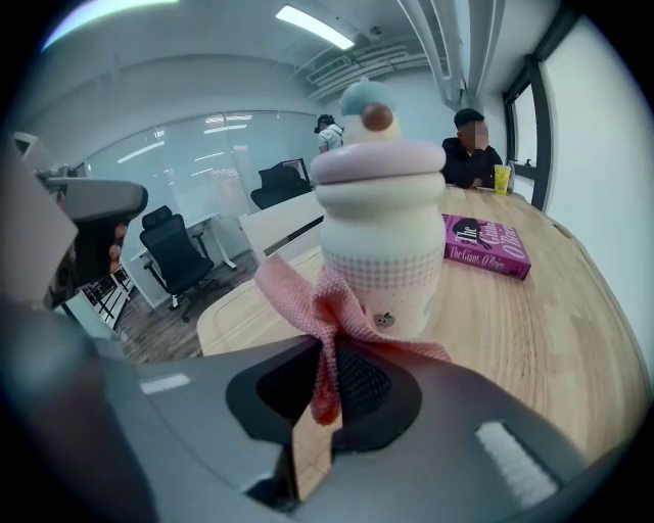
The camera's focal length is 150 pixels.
How far into the scene is the spot at pixel (238,256), counting from the camera?
1: 114.3 centimetres
2: 27.2 centimetres
3: 234.3 centimetres
4: 55.8 centimetres
-> 3: 234.3 centimetres
Report the point-to-point distance between the spot at pixel (441,244) and the spot at pixel (188,281).
1: 283.5 centimetres
2: 165.4 centimetres
3: 96.4 centimetres
-> 2: 165.4 centimetres
Based on this photo, what's the distance between the spot at pixel (396,311) and the spot at pixel (410,284)?
-> 1.7 centimetres
